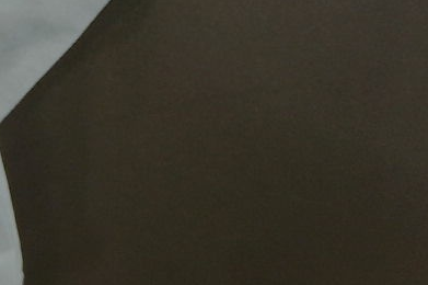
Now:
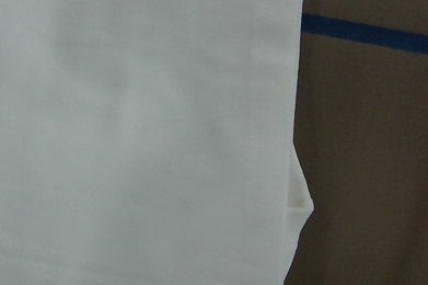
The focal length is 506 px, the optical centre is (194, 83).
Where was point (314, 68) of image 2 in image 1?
out of view
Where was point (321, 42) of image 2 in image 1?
out of view
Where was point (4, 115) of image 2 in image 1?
out of view
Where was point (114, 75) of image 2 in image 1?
out of view
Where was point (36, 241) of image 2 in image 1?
out of view
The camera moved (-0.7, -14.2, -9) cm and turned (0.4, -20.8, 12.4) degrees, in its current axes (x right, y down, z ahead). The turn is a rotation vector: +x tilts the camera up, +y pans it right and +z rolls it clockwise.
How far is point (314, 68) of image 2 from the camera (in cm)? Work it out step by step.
Match in image 1: out of view, so can't triangulate
Estimated depth ≈ 26.8 cm
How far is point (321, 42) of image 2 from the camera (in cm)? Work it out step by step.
Match in image 1: out of view, so can't triangulate
Estimated depth ≈ 26.7 cm
